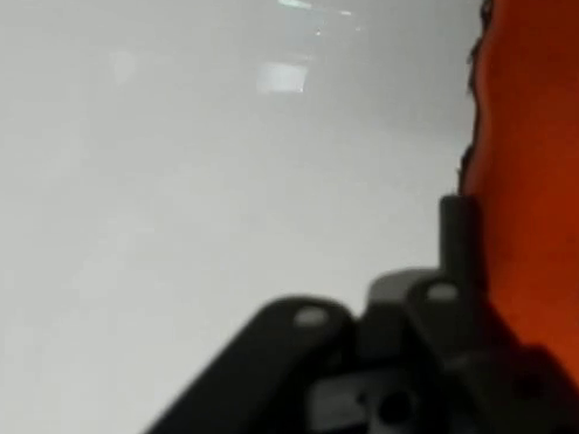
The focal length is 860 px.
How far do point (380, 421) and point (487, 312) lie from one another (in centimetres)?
2.1

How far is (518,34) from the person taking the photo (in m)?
0.150

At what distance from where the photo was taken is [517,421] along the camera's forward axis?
8.9 centimetres

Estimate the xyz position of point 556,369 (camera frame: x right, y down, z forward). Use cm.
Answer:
(3.1, 1.8, 9.7)

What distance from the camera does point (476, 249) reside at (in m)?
0.138

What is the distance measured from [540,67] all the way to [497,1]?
1.4cm

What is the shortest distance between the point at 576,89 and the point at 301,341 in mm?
74

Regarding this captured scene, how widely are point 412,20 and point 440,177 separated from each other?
52mm

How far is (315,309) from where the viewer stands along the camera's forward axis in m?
0.120

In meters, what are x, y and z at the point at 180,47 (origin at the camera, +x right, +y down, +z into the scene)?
(-0.031, -0.050, 0.256)

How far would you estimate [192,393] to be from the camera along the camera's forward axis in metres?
0.107

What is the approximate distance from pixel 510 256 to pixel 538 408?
0.232ft

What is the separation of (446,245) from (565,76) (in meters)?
0.041

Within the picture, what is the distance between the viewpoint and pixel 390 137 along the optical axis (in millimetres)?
264

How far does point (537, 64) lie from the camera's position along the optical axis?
0.151 metres

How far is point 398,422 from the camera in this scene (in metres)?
0.122

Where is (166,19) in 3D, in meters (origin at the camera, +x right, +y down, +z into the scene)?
(-0.034, -0.057, 0.252)

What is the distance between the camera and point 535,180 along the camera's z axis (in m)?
0.155
